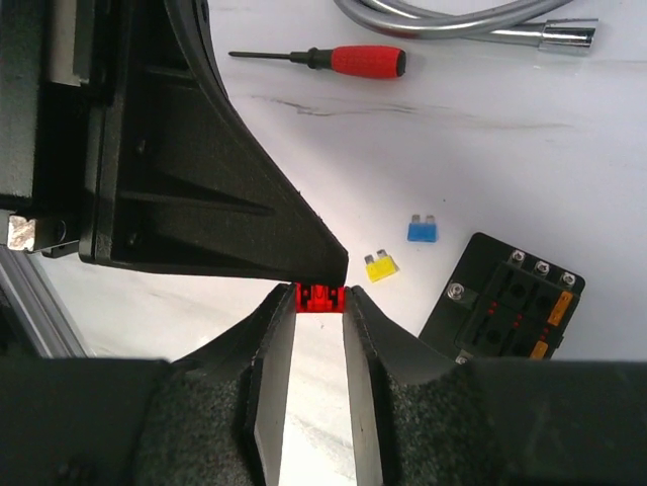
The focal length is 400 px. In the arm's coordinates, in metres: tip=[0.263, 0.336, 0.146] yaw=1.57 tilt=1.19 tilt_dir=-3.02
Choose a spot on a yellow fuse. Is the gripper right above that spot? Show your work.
Yellow fuse: at (382, 267)
Going straight down, the gripper lands at: (311, 293)
Gap right in the picture ≈ 0.009 m
Gap up in the picture ≈ 0.038 m
Picture right, in the arm's axes = (cos(yaw), sin(yaw)) = (cos(1.57), sin(1.57)) = (0.001, 1.000)
Picture up, in the arm's axes = (-sin(yaw), cos(yaw)) = (-1.000, 0.001)
Move = gap right × picture right + gap up × picture up = 0.009 × (0.001, 1.000) + 0.038 × (-1.000, 0.001) = (-0.038, 0.009) m
Target = tip + move = (0.263, 0.336) + (-0.038, 0.009) = (0.225, 0.345) m
Length of the move = √((-0.038)² + 0.009²) = 0.039 m
Lined up (within 0.02 m)? 0.039 ≥ 0.02, so no
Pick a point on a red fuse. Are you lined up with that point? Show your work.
Red fuse: at (313, 298)
Going straight down, the gripper lands at: (311, 293)
Gap right in the picture ≈ 0.002 m
Gap up in the picture ≈ -0.002 m
Picture right, in the arm's axes = (cos(yaw), sin(yaw)) = (cos(1.57), sin(1.57)) = (0.001, 1.000)
Picture up, in the arm's axes = (-sin(yaw), cos(yaw)) = (-1.000, 0.001)
Move = gap right × picture right + gap up × picture up = 0.002 × (0.001, 1.000) + (-0.002) × (-1.000, 0.001) = (0.002, 0.002) m
Target = tip + move = (0.263, 0.336) + (0.002, 0.002) = (0.265, 0.338) m
Length of the move = √(0.002² + 0.002²) = 0.003 m
Lined up (within 0.02 m)? 0.003 < 0.02, so yes
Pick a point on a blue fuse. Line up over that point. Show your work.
Blue fuse: at (421, 232)
Going straight down, the gripper lands at: (311, 293)
Gap right in the picture ≈ 0.036 m
Gap up in the picture ≈ 0.061 m
Picture right, in the arm's axes = (cos(yaw), sin(yaw)) = (cos(1.57), sin(1.57)) = (0.001, 1.000)
Picture up, in the arm's axes = (-sin(yaw), cos(yaw)) = (-1.000, 0.001)
Move = gap right × picture right + gap up × picture up = 0.036 × (0.001, 1.000) + 0.061 × (-1.000, 0.001) = (-0.061, 0.036) m
Target = tip + move = (0.263, 0.336) + (-0.061, 0.036) = (0.202, 0.372) m
Length of the move = √((-0.061)² + 0.036²) = 0.071 m
Lined up before the move (within 0.02 m)? 0.071 ≥ 0.02, so no
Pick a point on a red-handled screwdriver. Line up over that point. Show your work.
Red-handled screwdriver: at (367, 61)
Going straight down, the gripper lands at: (311, 293)
Gap right in the picture ≈ 0.008 m
Gap up in the picture ≈ 0.190 m
Picture right, in the arm's axes = (cos(yaw), sin(yaw)) = (cos(1.57), sin(1.57)) = (0.001, 1.000)
Picture up, in the arm's axes = (-sin(yaw), cos(yaw)) = (-1.000, 0.001)
Move = gap right × picture right + gap up × picture up = 0.008 × (0.001, 1.000) + 0.190 × (-1.000, 0.001) = (-0.190, 0.008) m
Target = tip + move = (0.263, 0.336) + (-0.190, 0.008) = (0.073, 0.344) m
Length of the move = √((-0.190)² + 0.008²) = 0.190 m
Lined up before the move (within 0.02 m)? 0.190 ≥ 0.02, so no
